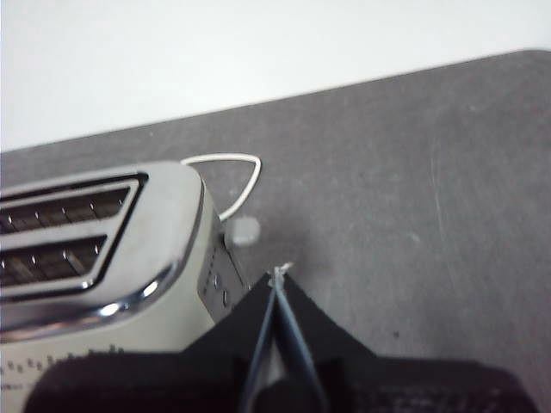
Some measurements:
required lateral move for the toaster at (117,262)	left
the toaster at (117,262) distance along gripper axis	96 millimetres
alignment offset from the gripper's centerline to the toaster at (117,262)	102 millimetres left; 48 millimetres down
